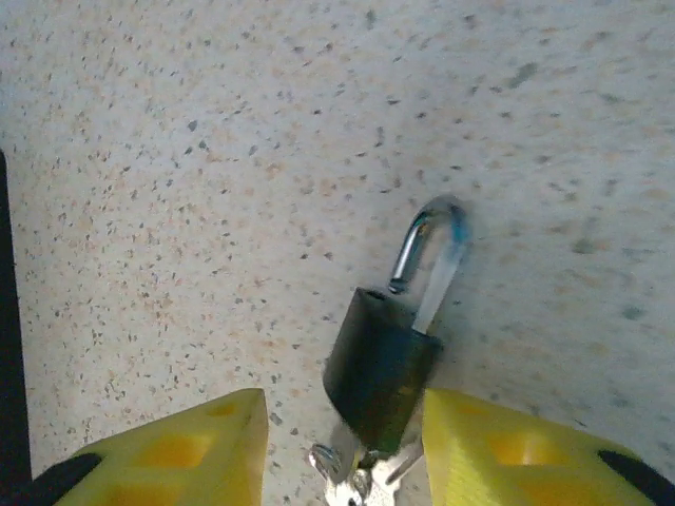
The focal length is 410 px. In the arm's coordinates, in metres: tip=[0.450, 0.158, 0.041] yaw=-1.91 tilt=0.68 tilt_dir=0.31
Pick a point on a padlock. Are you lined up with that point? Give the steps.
Padlock: pixel (382, 364)
Going straight down, the gripper lands at: (361, 400)
Offset right in the picture ≈ 0.006 m
Offset up in the picture ≈ 0.009 m
Picture right, in the arm's axes = (cos(yaw), sin(yaw)) = (cos(-1.91), sin(-1.91)) = (-0.333, -0.943)
Picture up, in the arm's axes = (-sin(yaw), cos(yaw)) = (0.943, -0.333)
Move = offset right × picture right + offset up × picture up = 0.006 × (-0.333, -0.943) + 0.009 × (0.943, -0.333) = (0.006, -0.009) m
Goal = tip + move = (0.450, 0.158) + (0.006, -0.009) = (0.456, 0.149) m
Distance to move = √(0.006² + (-0.009)²) = 0.011 m
Lined up (within 0.02 m)? 0.011 < 0.02, so yes
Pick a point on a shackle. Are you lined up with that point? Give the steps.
Shackle: pixel (408, 252)
Going straight down, the gripper lands at: (361, 400)
Offset right in the picture ≈ 0.008 m
Offset up in the picture ≈ 0.037 m
Picture right, in the arm's axes = (cos(yaw), sin(yaw)) = (cos(-1.91), sin(-1.91)) = (-0.333, -0.943)
Picture up, in the arm's axes = (-sin(yaw), cos(yaw)) = (0.943, -0.333)
Move = offset right × picture right + offset up × picture up = 0.008 × (-0.333, -0.943) + 0.037 × (0.943, -0.333) = (0.032, -0.020) m
Goal = tip + move = (0.450, 0.158) + (0.032, -0.020) = (0.482, 0.138) m
Distance to move = √(0.032² + (-0.020)²) = 0.038 m
Lined up (within 0.02 m)? 0.038 ≥ 0.02, so no
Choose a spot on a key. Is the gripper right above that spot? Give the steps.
Key: pixel (353, 478)
Going straight down, the gripper lands at: (361, 400)
Offset right in the picture ≈ -0.009 m
Offset up in the picture ≈ -0.028 m
Picture right, in the arm's axes = (cos(yaw), sin(yaw)) = (cos(-1.91), sin(-1.91)) = (-0.333, -0.943)
Picture up, in the arm's axes = (-sin(yaw), cos(yaw)) = (0.943, -0.333)
Move = offset right × picture right + offset up × picture up = -0.009 × (-0.333, -0.943) + (-0.028) × (0.943, -0.333) = (-0.023, 0.018) m
Goal = tip + move = (0.450, 0.158) + (-0.023, 0.018) = (0.427, 0.176) m
Distance to move = √((-0.023)² + 0.018²) = 0.029 m
Lined up (within 0.02 m)? 0.029 ≥ 0.02, so no
